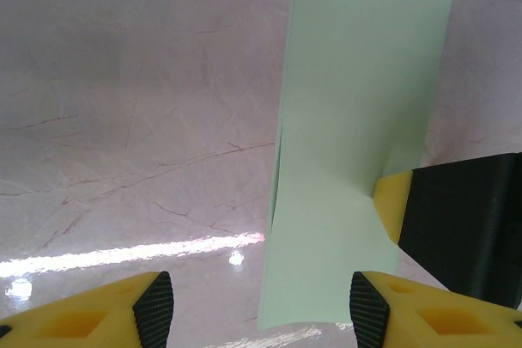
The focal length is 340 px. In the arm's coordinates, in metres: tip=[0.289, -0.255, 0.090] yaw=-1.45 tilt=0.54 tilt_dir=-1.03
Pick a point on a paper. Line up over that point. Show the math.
Paper: at (367, 39)
Spot straight below the gripper: (183, 205)
Gap right in the picture ≈ 0.102 m
Gap up in the picture ≈ 0.076 m
Picture right, in the arm's axes = (cos(yaw), sin(yaw)) = (cos(-1.45), sin(-1.45)) = (0.121, -0.993)
Picture up, in the arm's axes = (-sin(yaw), cos(yaw)) = (0.993, 0.121)
Move = gap right × picture right + gap up × picture up = 0.102 × (0.121, -0.993) + 0.076 × (0.993, 0.121) = (0.088, -0.092) m
Goal = tip + move = (0.289, -0.255) + (0.088, -0.092) = (0.377, -0.347) m
Distance to move = √(0.088² + (-0.092)²) = 0.127 m
Lined up already (within 0.02 m)? 0.127 ≥ 0.02, so no
